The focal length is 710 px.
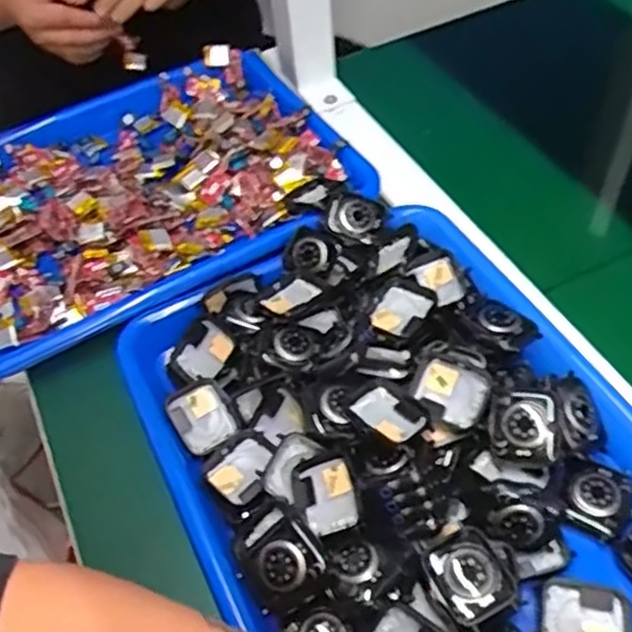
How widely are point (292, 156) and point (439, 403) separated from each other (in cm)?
24.9

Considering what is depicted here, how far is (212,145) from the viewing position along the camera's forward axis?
56.5 cm

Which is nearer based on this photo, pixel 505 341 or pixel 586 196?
pixel 505 341

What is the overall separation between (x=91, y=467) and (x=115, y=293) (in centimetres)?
12.3

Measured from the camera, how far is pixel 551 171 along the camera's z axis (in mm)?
945

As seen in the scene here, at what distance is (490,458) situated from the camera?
0.39 metres

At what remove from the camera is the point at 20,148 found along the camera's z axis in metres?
0.60

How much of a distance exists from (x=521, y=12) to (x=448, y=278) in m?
0.42

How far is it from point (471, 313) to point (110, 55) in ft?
1.88

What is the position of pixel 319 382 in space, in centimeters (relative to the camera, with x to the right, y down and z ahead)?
(0.2, 3.9, 41.3)

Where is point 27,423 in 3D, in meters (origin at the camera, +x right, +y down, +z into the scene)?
(-0.550, 0.205, 1.335)

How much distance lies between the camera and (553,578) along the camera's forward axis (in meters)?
0.36

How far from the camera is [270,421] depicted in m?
0.42

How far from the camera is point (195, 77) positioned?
0.64m

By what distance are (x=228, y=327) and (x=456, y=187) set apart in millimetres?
557

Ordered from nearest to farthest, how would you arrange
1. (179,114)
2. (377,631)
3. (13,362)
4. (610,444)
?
(377,631)
(610,444)
(13,362)
(179,114)

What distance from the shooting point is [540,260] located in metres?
1.04

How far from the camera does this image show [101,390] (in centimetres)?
47.2

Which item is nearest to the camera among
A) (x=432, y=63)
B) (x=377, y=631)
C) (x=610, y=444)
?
(x=377, y=631)

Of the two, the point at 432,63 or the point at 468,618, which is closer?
the point at 468,618

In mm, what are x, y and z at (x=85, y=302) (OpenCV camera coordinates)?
(-159, -9, 487)

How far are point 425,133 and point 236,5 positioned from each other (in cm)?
33.7

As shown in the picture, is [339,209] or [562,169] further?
[562,169]
